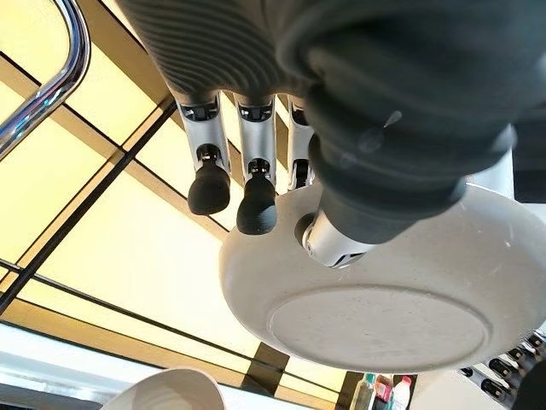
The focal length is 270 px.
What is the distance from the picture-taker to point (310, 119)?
2.41 inches

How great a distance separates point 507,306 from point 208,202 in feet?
0.508

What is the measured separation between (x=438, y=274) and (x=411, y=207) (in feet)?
0.269

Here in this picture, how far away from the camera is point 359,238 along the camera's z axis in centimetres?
8.6

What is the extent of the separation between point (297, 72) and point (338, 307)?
0.453 ft

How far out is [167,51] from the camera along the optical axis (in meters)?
0.074

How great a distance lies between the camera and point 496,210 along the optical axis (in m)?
0.113

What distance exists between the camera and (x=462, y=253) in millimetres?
120

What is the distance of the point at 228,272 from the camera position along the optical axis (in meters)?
0.166

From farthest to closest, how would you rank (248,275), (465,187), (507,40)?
(248,275) → (465,187) → (507,40)

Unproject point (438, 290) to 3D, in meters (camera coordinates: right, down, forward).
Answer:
(0.080, 0.035, 0.134)

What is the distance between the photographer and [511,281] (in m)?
0.124

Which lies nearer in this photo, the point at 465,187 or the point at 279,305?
the point at 465,187

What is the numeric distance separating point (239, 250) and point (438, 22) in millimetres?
133

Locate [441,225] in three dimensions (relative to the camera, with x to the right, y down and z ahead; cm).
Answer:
(6.9, 0.2, 11.4)

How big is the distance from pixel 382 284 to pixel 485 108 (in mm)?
107

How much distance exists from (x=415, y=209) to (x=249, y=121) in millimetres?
86

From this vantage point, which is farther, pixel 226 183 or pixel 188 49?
pixel 226 183

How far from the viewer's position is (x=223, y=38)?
0.213 feet

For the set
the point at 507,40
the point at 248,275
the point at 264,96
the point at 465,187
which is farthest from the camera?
the point at 248,275

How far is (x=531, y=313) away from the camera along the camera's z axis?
13.6 centimetres

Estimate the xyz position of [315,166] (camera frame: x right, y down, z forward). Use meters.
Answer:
(0.009, -0.014, 0.069)
